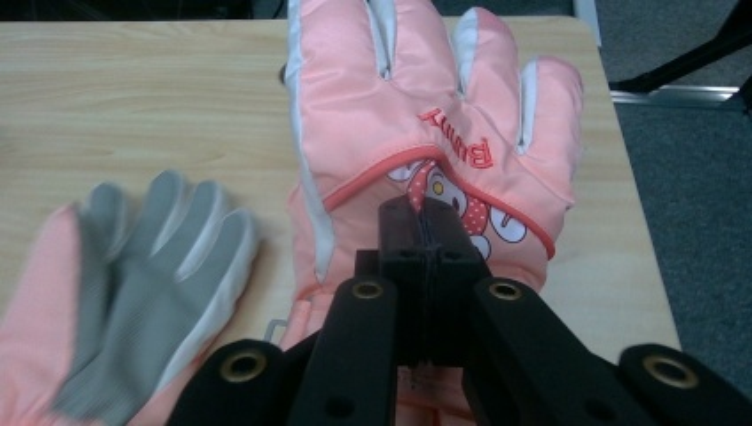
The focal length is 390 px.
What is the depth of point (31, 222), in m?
0.279
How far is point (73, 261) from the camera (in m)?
0.194
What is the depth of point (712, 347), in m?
0.747
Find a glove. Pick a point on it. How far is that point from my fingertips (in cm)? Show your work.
Where the fingertips would meet: at (405, 235), depth ≈ 11.2 cm
Glove: at (121, 309), depth ≈ 19.4 cm
Forward = object depth − fingertip depth = 19.4 − 11.2 = 8.2 cm
Right of the fingertips ≈ -13.7 cm
Down from the fingertips ≈ 4.3 cm
Distance = √(forward² + right² + down²) = √(8.2² + (-13.7)² + 4.3²) = 16.5 cm
